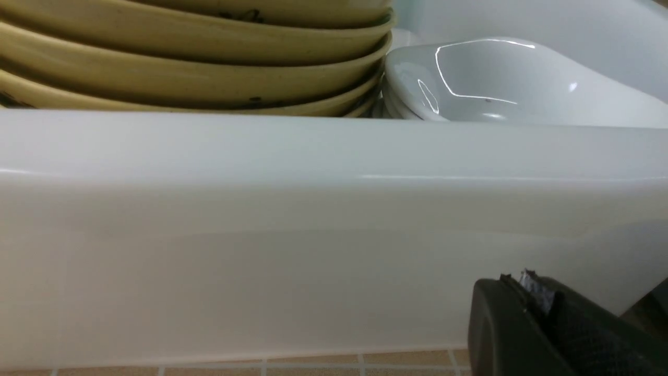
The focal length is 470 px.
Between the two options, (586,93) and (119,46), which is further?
(586,93)

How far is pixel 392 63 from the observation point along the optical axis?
0.855ft

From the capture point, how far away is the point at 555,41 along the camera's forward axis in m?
0.349

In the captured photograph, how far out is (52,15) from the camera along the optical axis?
17.6 cm

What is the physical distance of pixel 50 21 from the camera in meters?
0.178

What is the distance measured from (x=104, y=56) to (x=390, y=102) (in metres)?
0.140

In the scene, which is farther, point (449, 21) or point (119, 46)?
point (449, 21)

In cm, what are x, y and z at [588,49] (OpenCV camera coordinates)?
(16.7, -9.6, 31.5)

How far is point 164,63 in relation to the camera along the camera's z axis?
189 millimetres

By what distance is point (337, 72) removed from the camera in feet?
0.728

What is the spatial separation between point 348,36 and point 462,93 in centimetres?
10.1

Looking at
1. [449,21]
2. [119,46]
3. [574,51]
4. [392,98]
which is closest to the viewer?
[119,46]

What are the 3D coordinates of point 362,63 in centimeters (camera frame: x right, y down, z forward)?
(1.3, -6.4, 23.4)

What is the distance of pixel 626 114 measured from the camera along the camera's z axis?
0.816ft

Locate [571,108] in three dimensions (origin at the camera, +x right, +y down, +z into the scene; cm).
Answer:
(13.3, -4.8, 26.7)

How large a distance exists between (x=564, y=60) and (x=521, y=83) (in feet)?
0.090

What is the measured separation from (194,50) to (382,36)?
0.101 meters

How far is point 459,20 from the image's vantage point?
0.515m

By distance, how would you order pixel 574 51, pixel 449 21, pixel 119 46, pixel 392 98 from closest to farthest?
1. pixel 119 46
2. pixel 392 98
3. pixel 574 51
4. pixel 449 21

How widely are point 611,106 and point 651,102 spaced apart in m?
0.018

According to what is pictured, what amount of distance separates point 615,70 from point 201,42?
0.247 m

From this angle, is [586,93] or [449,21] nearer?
[586,93]

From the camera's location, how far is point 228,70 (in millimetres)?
197
